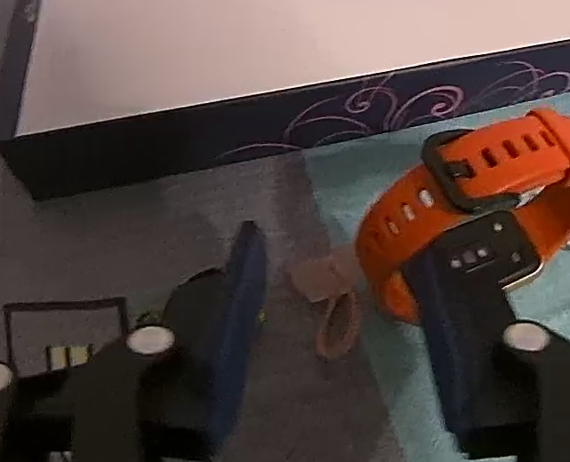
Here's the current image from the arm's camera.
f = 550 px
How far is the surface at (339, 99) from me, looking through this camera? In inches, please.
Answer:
6.3 in
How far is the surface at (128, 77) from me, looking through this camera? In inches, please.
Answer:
7.8 in
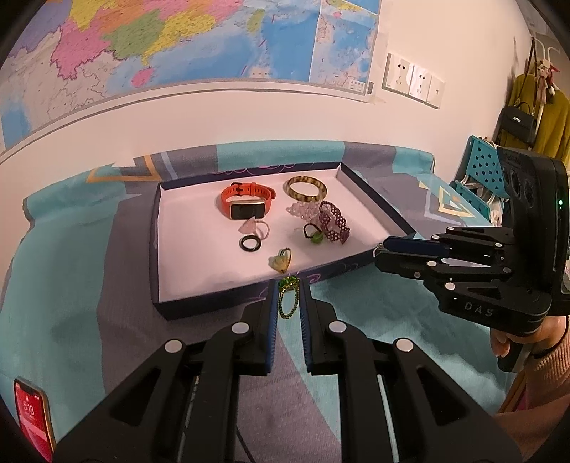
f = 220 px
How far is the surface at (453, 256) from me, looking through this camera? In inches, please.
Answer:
6.1 in
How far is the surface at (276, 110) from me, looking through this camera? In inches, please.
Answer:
13.4 in
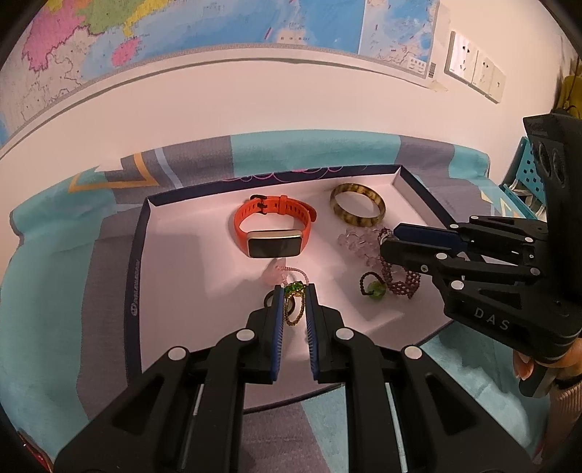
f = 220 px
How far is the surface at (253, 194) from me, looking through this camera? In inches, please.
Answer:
8.6 in
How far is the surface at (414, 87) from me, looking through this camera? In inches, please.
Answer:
10.0 in
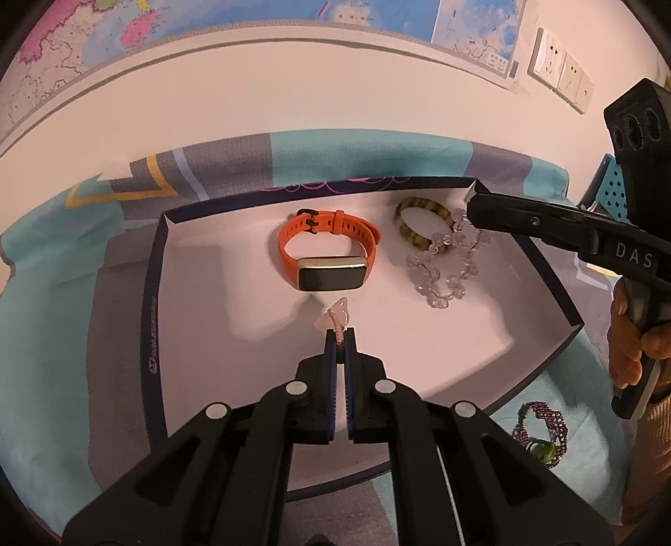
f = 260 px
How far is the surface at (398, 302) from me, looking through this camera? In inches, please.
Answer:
6.6 in
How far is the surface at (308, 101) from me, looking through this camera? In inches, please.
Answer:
8.1 in
